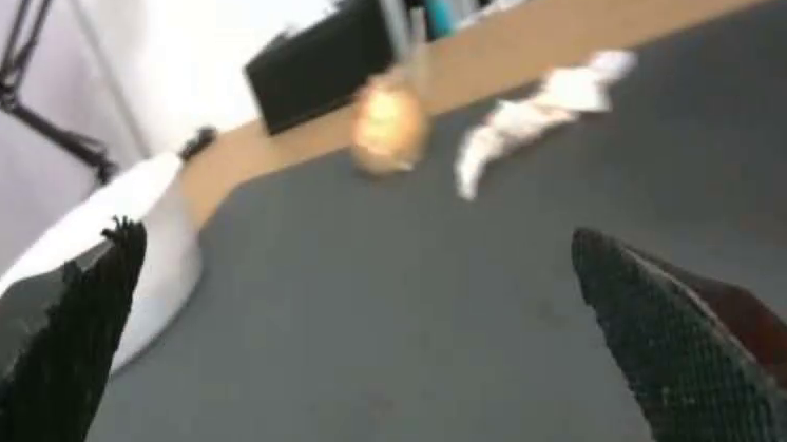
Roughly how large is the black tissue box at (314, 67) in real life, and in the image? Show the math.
Real size ~ 21.4 cm
Edges: (258, 100), (386, 27)
Size in the image = sqrt((386 - 258)**2 + (100 - 27)**2) = 147 px
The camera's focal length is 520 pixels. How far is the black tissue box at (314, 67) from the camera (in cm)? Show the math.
Distance from the camera = focal length * real size / size in the image = 520 * 21.4 / 147 = 75.7 cm
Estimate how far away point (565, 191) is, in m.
0.364
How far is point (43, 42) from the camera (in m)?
1.075
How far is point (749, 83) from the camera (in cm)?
34.7
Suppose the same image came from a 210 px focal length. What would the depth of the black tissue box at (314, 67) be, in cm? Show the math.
Distance from the camera = focal length * real size / size in the image = 210 * 21.4 / 147 = 30.6 cm
